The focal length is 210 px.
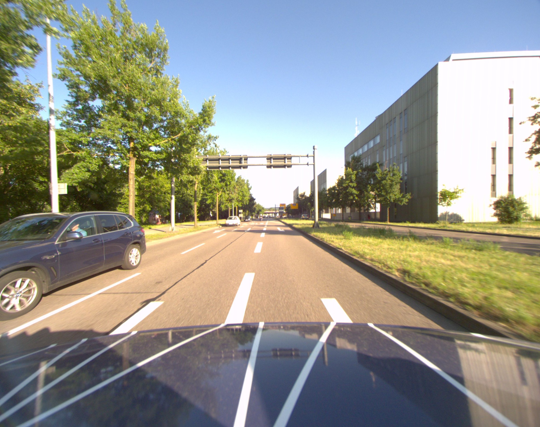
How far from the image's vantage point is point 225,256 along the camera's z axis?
839 centimetres

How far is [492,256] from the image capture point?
6.87 metres

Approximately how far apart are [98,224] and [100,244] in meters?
0.68

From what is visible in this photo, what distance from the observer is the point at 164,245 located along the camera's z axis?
39.5ft

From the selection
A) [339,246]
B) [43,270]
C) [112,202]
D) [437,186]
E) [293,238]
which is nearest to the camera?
[43,270]

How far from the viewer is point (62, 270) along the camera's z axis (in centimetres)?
400

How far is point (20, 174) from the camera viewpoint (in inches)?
473

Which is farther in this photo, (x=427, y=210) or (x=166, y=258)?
(x=427, y=210)

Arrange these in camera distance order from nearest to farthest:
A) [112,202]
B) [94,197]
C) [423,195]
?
[94,197]
[112,202]
[423,195]

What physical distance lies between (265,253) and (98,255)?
5794 millimetres

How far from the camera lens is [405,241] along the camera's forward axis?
10.1 metres

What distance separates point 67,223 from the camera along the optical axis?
4.54 m

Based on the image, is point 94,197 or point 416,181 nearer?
point 94,197

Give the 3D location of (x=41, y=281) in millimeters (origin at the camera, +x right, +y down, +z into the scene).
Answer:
(-4131, 1231, 3624)

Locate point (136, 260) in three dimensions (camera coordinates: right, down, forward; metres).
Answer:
(-4.18, 1.46, 6.37)

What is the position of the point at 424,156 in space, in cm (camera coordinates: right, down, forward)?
(2445, -912, 3492)

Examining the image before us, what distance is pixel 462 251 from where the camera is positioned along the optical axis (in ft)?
25.6

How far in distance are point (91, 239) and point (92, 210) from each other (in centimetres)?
2050

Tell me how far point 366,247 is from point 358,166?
1505 inches

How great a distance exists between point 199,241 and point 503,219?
1430 inches

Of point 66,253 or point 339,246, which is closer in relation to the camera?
point 66,253

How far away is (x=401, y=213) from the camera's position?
40.7 m

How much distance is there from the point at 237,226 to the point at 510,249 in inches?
922
